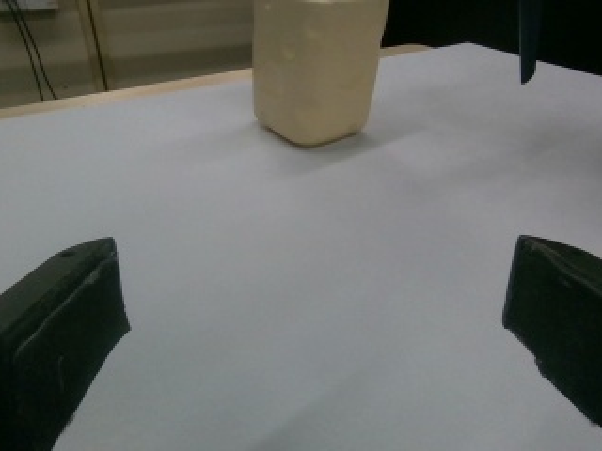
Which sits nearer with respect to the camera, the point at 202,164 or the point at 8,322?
the point at 8,322

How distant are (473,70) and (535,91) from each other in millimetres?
84

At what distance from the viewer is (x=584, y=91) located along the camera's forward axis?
50.9 cm

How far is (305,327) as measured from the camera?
190 millimetres

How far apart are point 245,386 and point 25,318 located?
0.117 m

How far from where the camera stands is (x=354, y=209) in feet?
0.889

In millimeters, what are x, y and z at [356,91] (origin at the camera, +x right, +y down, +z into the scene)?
(43, -106, 325)

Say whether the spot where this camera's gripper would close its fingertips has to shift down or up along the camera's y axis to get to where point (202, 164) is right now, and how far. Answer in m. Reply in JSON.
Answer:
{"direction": "up", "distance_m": 0.053}

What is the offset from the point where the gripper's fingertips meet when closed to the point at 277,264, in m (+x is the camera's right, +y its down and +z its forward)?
(-0.015, 0.014, 0.109)

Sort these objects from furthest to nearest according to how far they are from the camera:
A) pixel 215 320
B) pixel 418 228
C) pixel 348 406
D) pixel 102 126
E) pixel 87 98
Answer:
pixel 87 98
pixel 102 126
pixel 418 228
pixel 215 320
pixel 348 406

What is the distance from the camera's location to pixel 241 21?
5.173ft

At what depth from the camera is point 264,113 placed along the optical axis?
0.345m

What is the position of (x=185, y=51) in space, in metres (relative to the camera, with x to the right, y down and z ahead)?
(-0.433, -0.650, 1.494)

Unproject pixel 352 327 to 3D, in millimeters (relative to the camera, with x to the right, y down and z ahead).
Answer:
(24, 48, 193)

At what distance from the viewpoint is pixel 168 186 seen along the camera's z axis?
10.86 inches

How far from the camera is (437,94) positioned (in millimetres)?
465

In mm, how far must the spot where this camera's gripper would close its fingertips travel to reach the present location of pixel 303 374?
79

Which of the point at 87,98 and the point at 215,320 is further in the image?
the point at 87,98

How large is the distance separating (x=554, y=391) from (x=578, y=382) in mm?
119

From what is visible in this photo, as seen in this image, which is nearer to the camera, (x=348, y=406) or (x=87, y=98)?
(x=348, y=406)

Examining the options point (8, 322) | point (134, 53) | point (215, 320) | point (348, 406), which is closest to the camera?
point (8, 322)

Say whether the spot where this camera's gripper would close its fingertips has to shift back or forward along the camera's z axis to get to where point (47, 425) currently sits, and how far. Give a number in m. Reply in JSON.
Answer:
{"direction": "back", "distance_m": 0.050}

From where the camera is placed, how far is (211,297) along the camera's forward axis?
7.86 inches

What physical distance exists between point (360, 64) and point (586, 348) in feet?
0.905

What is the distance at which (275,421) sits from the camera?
15.4 cm

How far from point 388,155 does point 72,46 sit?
51.34 inches

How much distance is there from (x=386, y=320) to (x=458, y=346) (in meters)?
0.033
